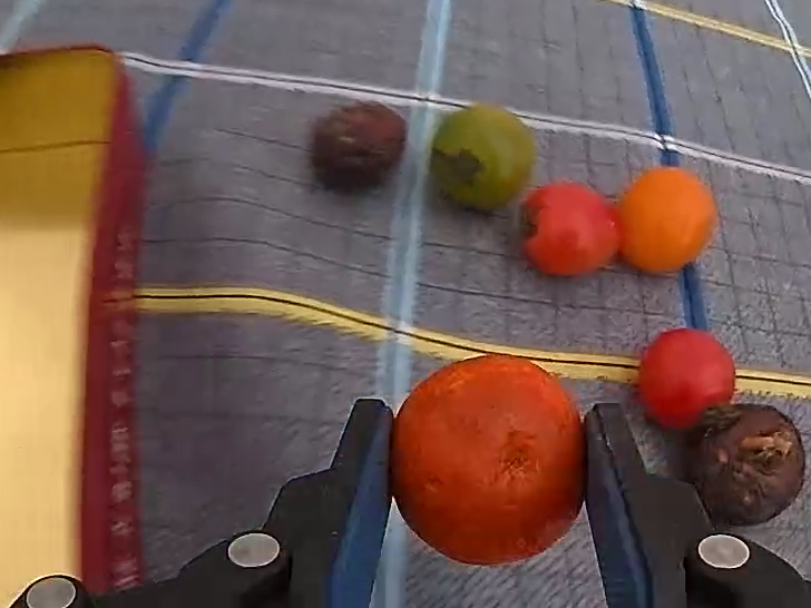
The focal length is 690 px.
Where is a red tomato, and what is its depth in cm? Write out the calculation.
Pixel: (689, 370)
Edge pixels: (641, 402), (725, 348)
Apparent size = √((725 - 641)² + (402 - 348)²) = 100 px
Actual size ≈ 3.0 cm
Distance = focal length · actual size / apparent size = 690 · 3.0 / 100 = 20.7 cm
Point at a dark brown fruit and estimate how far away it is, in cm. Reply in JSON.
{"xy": [354, 148], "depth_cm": 22.2}
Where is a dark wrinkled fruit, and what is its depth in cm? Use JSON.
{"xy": [744, 464], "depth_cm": 18.3}
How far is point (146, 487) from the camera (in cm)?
16.5
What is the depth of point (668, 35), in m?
0.340
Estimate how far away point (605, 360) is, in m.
0.218
